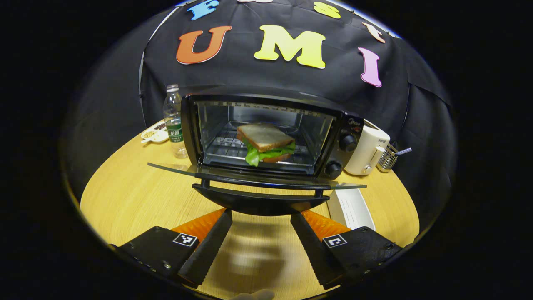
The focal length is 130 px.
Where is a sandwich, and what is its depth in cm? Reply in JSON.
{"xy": [271, 145], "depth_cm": 24.4}
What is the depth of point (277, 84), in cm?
53.3
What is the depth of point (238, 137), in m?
0.306
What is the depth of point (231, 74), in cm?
50.2
